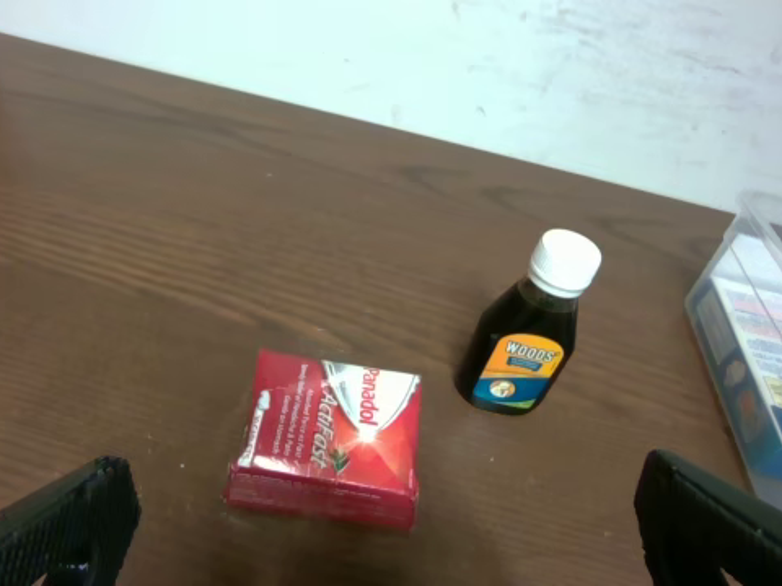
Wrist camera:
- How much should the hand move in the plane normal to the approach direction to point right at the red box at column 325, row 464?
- 0.021 m left; 0.096 m down
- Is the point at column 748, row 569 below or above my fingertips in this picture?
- below
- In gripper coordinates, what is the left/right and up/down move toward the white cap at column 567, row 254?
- 0.092 m right; 0.021 m down
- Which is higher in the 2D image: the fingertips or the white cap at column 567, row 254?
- the white cap at column 567, row 254
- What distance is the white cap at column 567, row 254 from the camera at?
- 0.251 m
